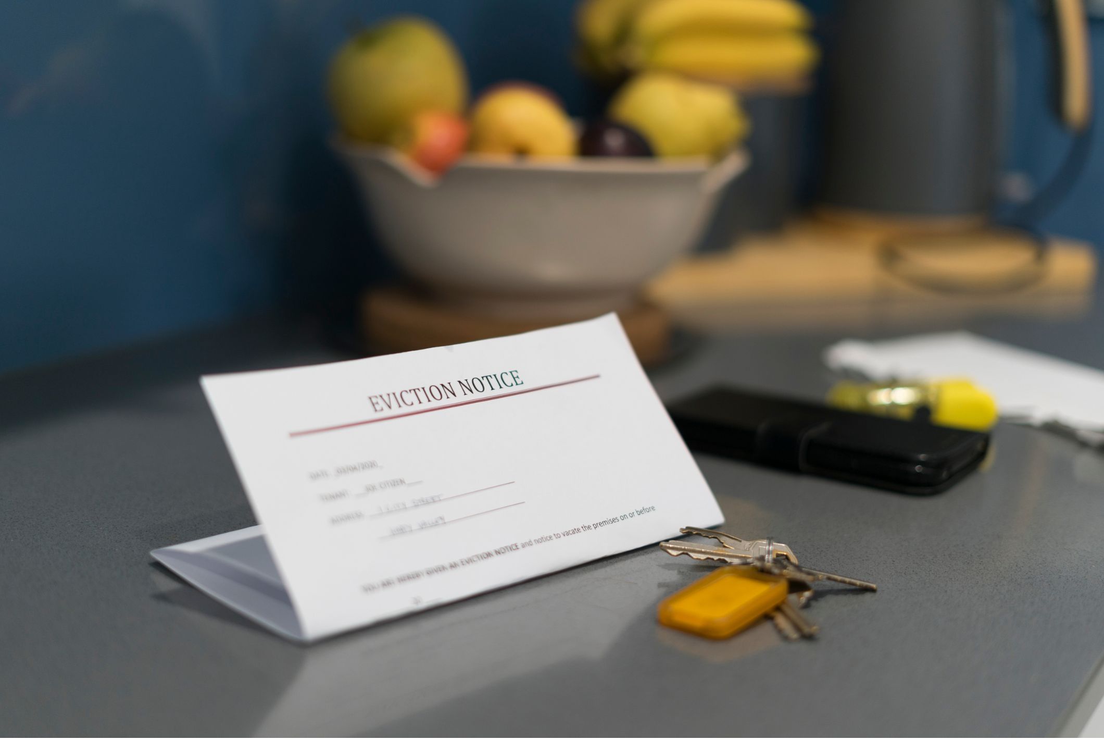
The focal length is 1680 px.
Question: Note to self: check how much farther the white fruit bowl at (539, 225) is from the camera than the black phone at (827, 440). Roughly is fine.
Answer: around 16cm

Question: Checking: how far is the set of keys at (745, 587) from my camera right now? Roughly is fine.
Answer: around 72cm

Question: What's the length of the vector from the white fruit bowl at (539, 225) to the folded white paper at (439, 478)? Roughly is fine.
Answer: around 34cm

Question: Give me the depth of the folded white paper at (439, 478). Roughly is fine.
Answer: around 73cm

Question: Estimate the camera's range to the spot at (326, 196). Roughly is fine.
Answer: around 125cm

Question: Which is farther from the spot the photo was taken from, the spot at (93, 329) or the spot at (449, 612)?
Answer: the spot at (93, 329)

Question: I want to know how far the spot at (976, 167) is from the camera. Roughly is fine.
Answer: around 149cm

